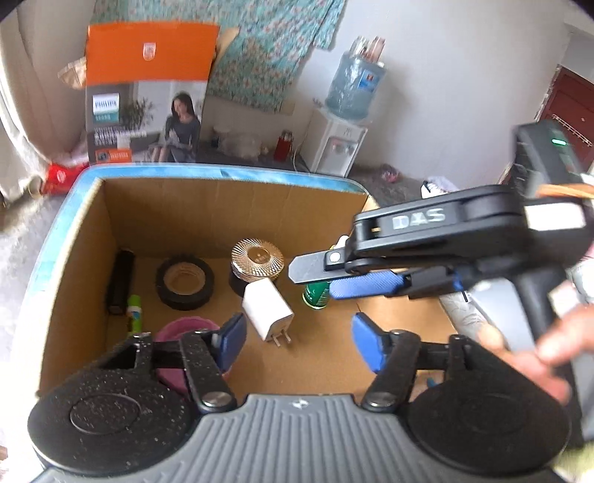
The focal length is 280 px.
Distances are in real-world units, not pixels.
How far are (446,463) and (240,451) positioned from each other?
41mm

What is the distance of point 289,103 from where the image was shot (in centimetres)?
152.0

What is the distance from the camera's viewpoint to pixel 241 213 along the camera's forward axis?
0.305 meters

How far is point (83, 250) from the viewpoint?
179 millimetres

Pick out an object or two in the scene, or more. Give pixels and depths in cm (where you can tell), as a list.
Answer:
- black tube (121, 281): 25.4 cm
- green dropper bottle (316, 295): 31.9 cm
- water dispenser (340, 145)
- black tape roll (185, 277): 29.5 cm
- open cardboard box (230, 208): 29.6 cm
- white charger plug (266, 311): 26.0 cm

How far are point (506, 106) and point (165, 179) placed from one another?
280.1cm

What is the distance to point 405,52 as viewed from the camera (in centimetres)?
135.4

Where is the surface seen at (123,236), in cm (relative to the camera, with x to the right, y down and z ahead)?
(-20.2, -1.9, 27.3)

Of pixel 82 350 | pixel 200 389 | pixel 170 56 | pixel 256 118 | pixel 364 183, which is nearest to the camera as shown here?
pixel 200 389

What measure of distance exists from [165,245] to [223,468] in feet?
0.999

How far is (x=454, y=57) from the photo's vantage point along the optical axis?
4.530 ft

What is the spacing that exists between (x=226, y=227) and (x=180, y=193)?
0.230 feet

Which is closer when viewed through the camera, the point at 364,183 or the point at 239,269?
the point at 239,269

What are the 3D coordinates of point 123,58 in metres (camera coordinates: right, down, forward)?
(-0.555, -0.615, 0.573)

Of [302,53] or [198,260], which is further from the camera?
[302,53]

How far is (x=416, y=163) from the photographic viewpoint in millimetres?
2042

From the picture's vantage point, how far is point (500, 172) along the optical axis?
7.564 ft

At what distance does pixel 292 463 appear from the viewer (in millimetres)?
41
